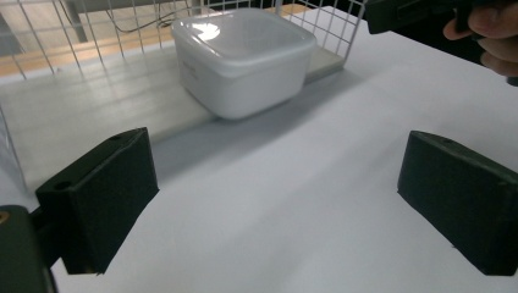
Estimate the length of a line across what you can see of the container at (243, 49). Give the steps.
Physical size ≈ 13.7 cm
Edge pixels: (179, 74), (312, 51)
Apparent size = √((312 − 179)² + (74 − 51)²) = 135 px
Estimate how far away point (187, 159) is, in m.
0.241
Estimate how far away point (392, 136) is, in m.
0.298
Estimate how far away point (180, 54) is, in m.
0.260
